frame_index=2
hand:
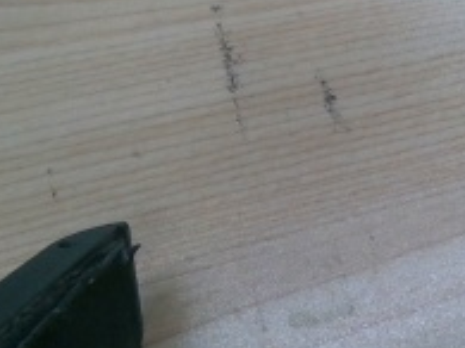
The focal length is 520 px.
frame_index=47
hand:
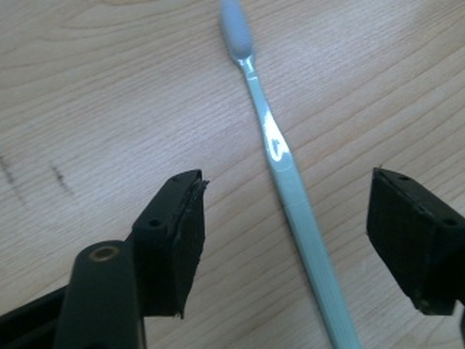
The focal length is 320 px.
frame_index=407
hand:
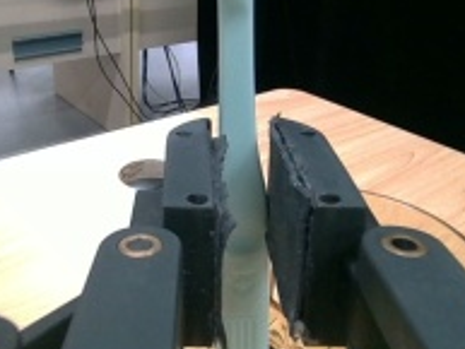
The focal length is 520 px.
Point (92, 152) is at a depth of 42.5 centimetres.
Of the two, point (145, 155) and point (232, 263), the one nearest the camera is point (232, 263).
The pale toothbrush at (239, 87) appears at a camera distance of 9.6 centimetres.
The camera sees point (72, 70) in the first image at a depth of 14.1 centimetres.
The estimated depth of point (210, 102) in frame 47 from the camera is 16.0 centimetres.
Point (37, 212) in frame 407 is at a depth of 34.2 centimetres.
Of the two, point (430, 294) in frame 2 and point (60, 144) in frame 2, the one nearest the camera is point (430, 294) in frame 2.
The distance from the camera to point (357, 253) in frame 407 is 8.1 centimetres.
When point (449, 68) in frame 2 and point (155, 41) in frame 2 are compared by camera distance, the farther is point (155, 41) in frame 2.
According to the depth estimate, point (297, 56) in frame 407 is 157.1 centimetres from the camera.
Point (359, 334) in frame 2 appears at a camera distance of 9.3 centimetres.
